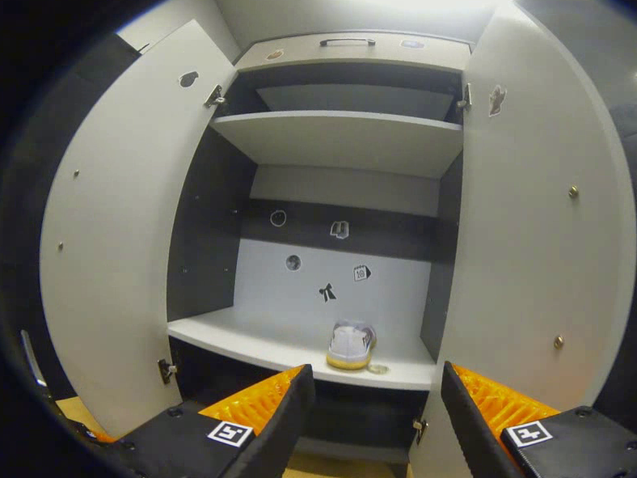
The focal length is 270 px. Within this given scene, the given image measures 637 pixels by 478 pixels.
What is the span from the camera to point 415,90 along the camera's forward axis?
19.79 inches

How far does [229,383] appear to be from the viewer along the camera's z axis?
1.660 ft

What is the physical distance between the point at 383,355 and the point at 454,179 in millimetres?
407

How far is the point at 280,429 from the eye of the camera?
0.256 feet

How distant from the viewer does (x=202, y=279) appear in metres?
0.55

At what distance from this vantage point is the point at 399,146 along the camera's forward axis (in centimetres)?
47.3

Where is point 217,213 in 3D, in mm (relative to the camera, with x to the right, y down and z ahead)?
(-248, -71, 593)

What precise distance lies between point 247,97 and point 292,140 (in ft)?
0.77

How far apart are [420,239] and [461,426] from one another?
556 mm

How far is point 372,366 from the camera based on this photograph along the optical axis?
354 millimetres

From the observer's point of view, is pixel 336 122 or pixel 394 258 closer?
pixel 336 122

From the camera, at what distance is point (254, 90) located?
22.99 inches

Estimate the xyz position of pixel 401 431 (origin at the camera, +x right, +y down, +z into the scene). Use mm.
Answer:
(136, 434, 357)

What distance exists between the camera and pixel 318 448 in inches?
12.80

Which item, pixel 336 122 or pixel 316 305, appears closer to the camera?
pixel 336 122

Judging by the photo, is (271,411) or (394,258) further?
(394,258)

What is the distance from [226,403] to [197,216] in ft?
1.67

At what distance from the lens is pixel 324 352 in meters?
0.40

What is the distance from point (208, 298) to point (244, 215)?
0.27 m

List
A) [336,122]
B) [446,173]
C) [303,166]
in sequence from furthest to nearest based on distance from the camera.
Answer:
[303,166]
[446,173]
[336,122]

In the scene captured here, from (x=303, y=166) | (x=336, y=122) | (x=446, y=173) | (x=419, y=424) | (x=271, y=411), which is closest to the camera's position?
(x=271, y=411)

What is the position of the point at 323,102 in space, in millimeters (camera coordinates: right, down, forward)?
(-10, -431, 629)
